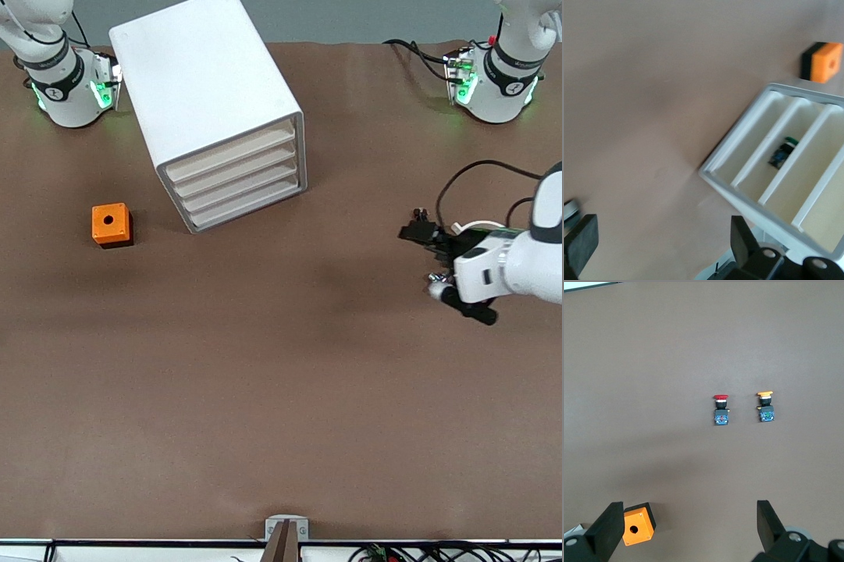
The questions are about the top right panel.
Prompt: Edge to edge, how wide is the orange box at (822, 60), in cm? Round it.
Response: roughly 11 centimeters

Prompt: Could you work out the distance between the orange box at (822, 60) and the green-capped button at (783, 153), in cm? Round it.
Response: roughly 26 centimeters

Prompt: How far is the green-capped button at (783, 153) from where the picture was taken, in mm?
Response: roughly 527 millimeters

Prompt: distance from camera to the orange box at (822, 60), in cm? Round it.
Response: roughly 56 centimeters

